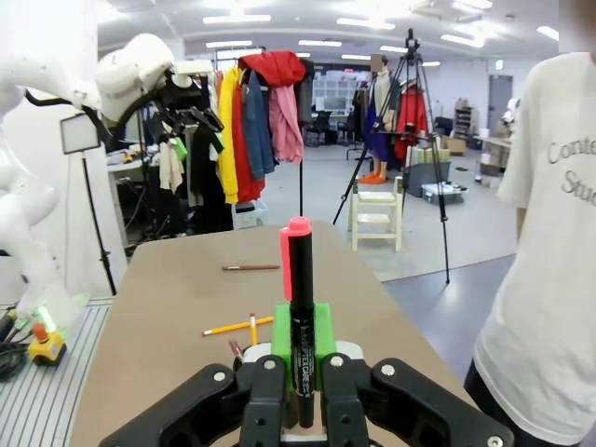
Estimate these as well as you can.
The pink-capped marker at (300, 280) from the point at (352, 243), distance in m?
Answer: 2.8 m
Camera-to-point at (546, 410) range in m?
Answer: 0.4 m
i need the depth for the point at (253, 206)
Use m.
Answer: 3.5 m
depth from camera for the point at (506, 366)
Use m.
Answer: 0.5 m
